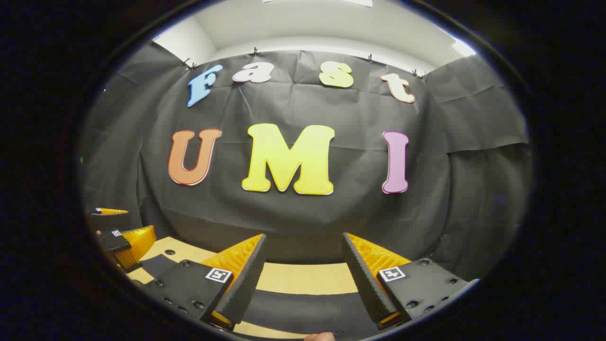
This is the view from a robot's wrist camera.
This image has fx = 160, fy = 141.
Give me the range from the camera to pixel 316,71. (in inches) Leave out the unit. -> 26.6
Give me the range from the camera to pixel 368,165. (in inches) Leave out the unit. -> 23.1
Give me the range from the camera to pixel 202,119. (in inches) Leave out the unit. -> 21.8
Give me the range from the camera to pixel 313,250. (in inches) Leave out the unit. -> 21.4
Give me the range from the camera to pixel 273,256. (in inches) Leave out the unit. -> 20.9
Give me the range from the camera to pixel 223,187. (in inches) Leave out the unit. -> 21.3
